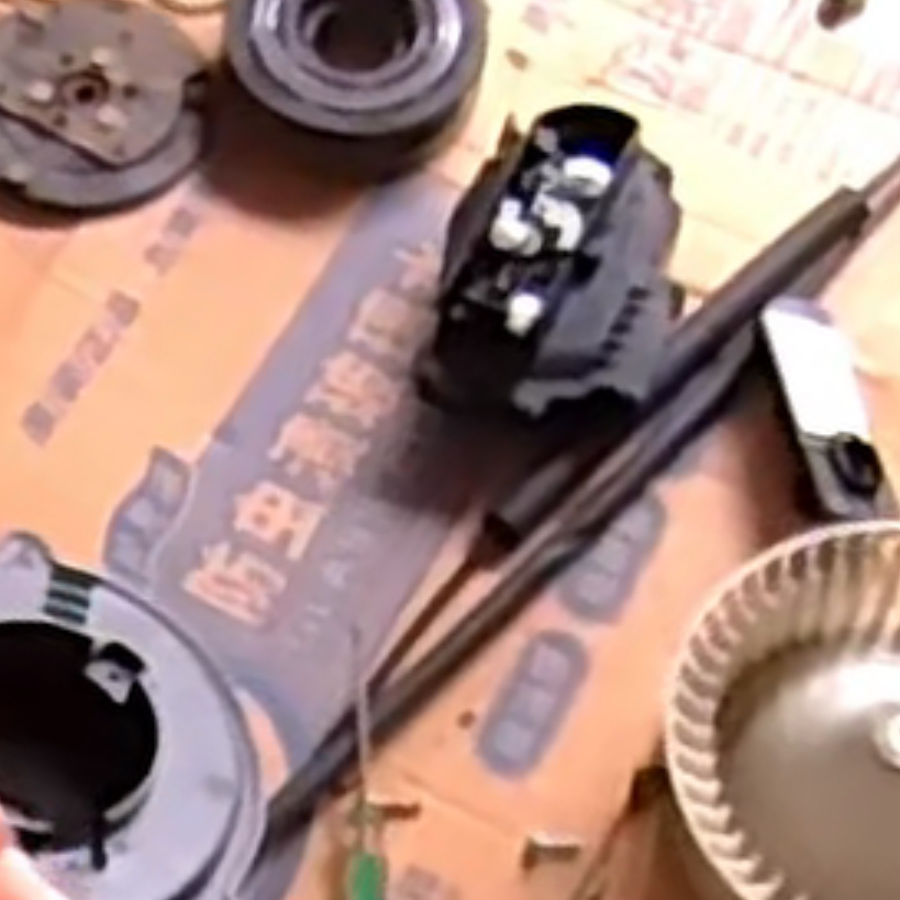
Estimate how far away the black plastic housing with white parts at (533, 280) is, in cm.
84.5
